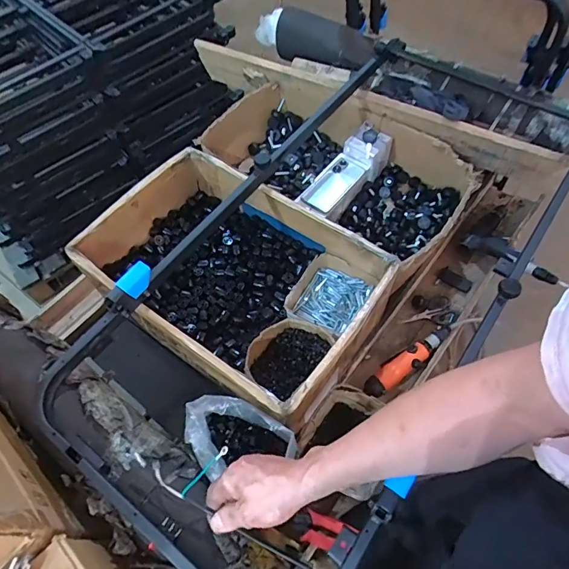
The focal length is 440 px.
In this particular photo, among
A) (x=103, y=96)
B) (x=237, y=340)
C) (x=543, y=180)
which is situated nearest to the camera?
(x=237, y=340)

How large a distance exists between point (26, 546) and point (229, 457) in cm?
27.9

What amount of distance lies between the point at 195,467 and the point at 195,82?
1761 mm

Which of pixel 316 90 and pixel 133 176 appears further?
pixel 133 176

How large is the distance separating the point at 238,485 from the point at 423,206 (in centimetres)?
74.2

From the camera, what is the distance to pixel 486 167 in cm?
100.0

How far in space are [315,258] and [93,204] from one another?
4.137 feet

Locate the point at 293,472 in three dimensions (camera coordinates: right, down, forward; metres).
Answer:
(0.010, 0.210, 0.490)

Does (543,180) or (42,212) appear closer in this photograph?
(543,180)

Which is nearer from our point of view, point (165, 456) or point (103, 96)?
point (165, 456)

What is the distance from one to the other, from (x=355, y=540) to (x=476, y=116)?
85.5cm

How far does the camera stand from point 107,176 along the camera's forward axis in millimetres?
1720

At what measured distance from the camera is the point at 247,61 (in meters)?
1.152

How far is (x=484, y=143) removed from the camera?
933mm

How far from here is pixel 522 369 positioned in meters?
0.397

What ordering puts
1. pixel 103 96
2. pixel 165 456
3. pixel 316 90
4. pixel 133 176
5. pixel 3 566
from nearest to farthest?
pixel 3 566
pixel 165 456
pixel 316 90
pixel 103 96
pixel 133 176

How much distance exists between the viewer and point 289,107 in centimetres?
122.1

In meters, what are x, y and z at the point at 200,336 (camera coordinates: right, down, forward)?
(-0.166, 0.101, 0.862)

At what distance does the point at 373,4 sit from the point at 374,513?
1344 millimetres

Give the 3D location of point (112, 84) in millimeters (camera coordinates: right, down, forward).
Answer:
(-567, -658, 1445)

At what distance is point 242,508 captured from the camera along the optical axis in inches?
19.53

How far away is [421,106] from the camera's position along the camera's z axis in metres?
0.997

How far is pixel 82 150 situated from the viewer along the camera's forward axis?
5.110ft
